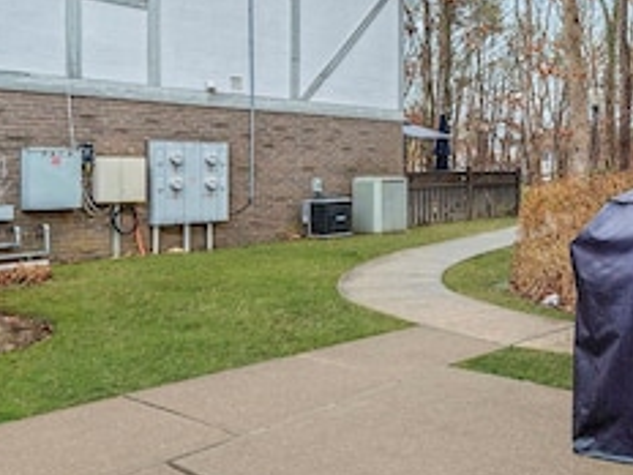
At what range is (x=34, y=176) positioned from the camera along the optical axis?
37.1ft

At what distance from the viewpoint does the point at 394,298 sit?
308 inches

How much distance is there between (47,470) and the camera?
13.0ft

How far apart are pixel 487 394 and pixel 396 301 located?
10.4ft

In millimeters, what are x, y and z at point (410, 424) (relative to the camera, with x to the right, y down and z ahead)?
(537, 990, 4112)

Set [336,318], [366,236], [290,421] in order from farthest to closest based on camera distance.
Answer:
[366,236], [336,318], [290,421]

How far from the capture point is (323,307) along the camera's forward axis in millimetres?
7572

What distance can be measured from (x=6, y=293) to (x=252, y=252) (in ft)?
12.0

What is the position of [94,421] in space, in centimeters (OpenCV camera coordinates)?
(-109, 96, 461)

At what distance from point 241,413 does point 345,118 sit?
1078 centimetres

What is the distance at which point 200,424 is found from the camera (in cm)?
442

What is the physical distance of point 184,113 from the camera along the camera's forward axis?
12.7 metres

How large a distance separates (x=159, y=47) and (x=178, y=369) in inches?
313

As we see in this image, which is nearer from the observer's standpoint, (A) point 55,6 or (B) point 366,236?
(A) point 55,6

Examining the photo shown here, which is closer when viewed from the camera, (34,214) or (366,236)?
(34,214)

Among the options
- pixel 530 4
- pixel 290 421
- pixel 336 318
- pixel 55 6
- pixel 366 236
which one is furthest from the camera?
pixel 530 4

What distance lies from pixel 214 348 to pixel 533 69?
17870 mm

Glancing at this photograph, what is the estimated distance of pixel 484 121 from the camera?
25191 mm

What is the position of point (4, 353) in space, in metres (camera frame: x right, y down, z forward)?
(-2.14, 0.81, 6.49)

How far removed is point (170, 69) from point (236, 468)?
31.8 ft

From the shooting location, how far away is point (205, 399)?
15.9ft

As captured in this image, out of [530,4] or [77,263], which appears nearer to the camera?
[77,263]

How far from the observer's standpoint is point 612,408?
11.0 ft
